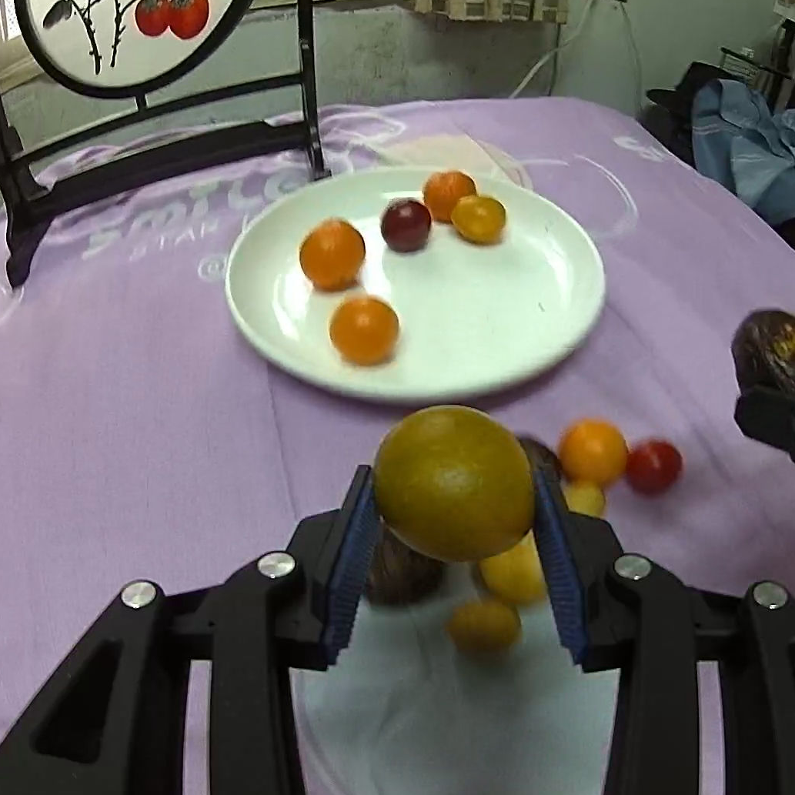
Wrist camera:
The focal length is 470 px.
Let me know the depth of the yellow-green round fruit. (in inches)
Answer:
About 3.9 inches.
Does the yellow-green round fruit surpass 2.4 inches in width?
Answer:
No.
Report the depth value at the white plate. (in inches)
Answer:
About 11.7 inches.
